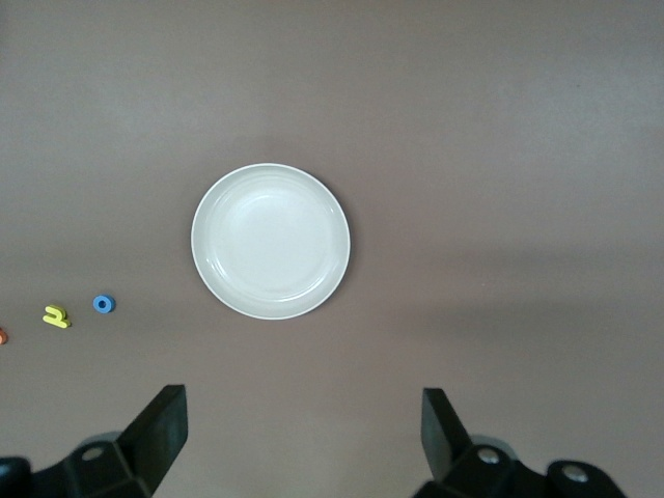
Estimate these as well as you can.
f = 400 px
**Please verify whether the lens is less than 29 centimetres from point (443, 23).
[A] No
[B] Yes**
A

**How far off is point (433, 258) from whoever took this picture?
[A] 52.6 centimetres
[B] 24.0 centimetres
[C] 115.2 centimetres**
A

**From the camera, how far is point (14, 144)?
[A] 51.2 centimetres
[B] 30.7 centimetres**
A

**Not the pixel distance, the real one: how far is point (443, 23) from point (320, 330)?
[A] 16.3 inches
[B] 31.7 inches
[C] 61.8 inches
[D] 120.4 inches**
A

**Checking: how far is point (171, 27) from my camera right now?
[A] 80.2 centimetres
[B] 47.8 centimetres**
B

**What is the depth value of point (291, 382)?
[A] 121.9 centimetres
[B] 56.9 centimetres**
B

